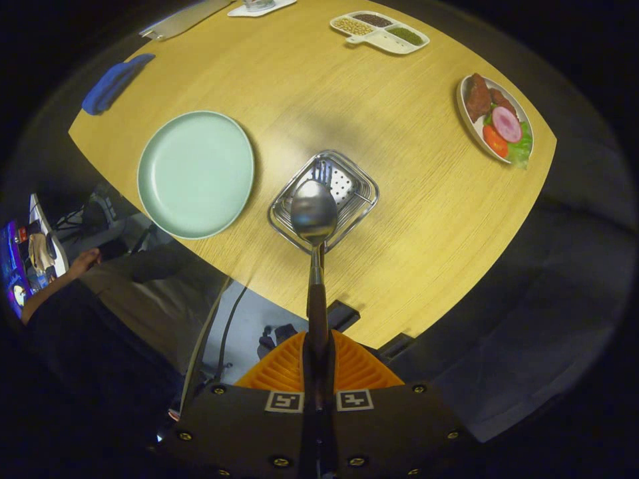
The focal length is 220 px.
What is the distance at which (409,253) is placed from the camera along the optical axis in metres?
0.330

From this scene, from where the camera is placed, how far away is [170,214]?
0.299 metres

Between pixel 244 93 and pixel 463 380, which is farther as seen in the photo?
pixel 463 380

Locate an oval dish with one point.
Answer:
(495,118)

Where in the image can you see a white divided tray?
(381, 31)

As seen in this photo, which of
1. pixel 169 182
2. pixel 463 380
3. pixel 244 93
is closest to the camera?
pixel 244 93

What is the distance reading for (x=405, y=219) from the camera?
12.20 inches

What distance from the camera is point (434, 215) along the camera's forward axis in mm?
304

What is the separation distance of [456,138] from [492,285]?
0.364 meters

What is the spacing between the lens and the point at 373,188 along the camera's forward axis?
293 millimetres

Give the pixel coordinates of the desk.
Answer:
(355, 120)

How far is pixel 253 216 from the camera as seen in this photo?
32.1 cm

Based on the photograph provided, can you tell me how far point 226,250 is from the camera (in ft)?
1.127

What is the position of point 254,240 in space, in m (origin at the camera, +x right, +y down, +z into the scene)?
(-0.103, 0.001, 0.336)

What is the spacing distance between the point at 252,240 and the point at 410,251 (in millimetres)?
253

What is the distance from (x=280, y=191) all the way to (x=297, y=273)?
154mm

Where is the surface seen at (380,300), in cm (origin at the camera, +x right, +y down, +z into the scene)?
(11.0, 12.5, 36.8)

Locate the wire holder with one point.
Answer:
(350, 206)

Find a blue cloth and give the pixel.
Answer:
(112, 83)

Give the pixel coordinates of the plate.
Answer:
(196, 174)

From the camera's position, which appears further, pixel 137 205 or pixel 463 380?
pixel 463 380

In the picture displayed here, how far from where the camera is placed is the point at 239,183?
0.935 feet

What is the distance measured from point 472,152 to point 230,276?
481 mm
